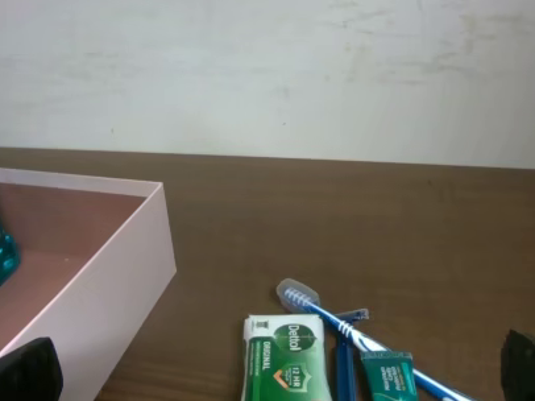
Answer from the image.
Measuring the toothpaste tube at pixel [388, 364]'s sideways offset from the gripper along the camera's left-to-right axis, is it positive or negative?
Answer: Positive
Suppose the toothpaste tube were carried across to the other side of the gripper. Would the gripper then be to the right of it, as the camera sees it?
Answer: Yes
